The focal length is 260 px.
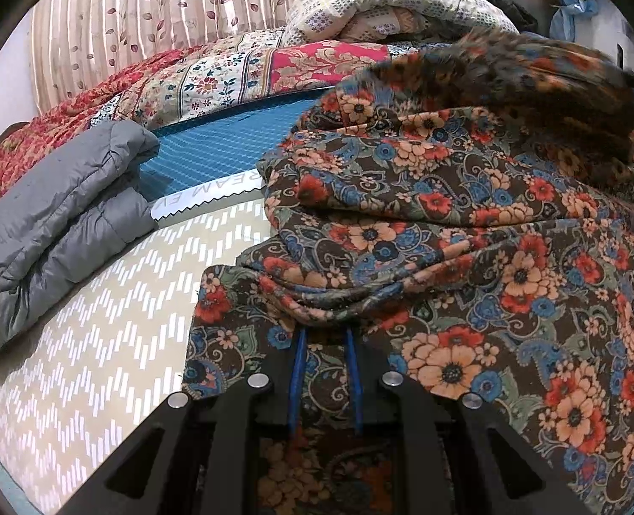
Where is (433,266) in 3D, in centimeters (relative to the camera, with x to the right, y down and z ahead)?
(5.6, 0.4, 11.7)

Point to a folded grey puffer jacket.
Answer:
(63, 225)

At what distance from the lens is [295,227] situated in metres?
0.146

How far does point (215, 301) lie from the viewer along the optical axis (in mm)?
120

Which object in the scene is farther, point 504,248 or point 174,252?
point 174,252

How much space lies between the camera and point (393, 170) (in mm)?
160

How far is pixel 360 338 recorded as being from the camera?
0.104m

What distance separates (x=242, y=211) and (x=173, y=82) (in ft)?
1.501

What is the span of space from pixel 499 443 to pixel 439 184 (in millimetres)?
147

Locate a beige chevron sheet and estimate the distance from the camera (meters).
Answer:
(110, 327), 0.138 meters

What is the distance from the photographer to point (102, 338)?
13.2cm

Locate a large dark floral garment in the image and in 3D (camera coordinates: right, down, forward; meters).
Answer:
[450,216], at (0.078, -0.024, 0.139)

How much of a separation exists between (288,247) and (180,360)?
0.087 metres

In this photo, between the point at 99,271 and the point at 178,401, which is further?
the point at 99,271

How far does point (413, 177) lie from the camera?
0.155m

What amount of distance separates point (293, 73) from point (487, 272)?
0.487 meters

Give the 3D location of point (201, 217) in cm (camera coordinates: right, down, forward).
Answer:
(-10.1, -3.5, 21.1)

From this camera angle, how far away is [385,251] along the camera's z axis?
0.135 m

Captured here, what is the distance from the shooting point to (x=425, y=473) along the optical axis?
4.0 cm

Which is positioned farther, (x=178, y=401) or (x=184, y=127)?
(x=184, y=127)
